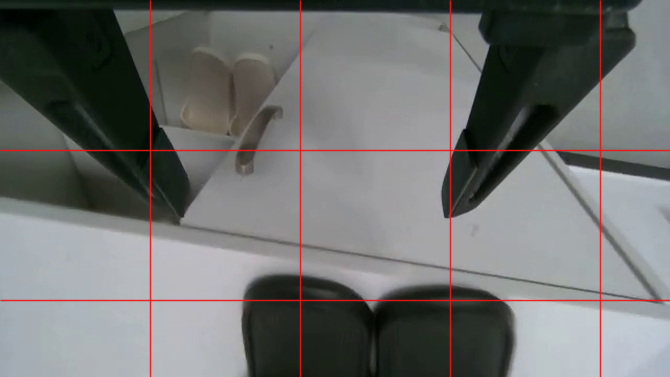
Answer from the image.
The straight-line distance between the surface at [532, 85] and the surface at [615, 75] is 89cm.
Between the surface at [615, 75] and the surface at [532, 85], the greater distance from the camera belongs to the surface at [615, 75].
